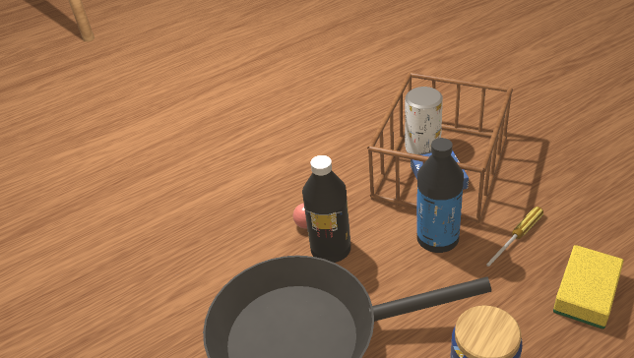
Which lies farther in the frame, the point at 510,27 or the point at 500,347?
the point at 510,27

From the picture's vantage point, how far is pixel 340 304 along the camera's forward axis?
100.3cm

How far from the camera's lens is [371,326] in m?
0.92

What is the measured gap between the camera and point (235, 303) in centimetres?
100.5

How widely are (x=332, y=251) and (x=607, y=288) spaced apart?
0.41 m

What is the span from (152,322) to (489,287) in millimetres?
501

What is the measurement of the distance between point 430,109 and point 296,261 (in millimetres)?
359

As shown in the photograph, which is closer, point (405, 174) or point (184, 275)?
point (184, 275)

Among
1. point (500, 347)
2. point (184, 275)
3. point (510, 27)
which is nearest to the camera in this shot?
point (500, 347)

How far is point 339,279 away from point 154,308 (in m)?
0.29

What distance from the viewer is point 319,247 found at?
1.05 m

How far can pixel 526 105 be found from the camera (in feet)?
4.35

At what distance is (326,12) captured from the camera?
1.68 m

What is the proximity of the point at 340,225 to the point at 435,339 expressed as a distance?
8.61 inches

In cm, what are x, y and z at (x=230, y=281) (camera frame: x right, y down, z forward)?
(-12.8, 15.3, 100.2)

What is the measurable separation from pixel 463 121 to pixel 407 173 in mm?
189

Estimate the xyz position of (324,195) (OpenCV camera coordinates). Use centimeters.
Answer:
(1.1, 2.4, 97.9)

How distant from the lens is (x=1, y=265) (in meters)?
1.13

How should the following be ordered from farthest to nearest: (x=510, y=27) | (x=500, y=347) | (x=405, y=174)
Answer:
1. (x=510, y=27)
2. (x=405, y=174)
3. (x=500, y=347)

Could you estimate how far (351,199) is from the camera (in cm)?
117.3

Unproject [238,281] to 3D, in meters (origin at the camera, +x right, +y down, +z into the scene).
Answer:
(-0.117, 0.154, 1.009)

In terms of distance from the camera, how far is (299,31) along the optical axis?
161.9 cm
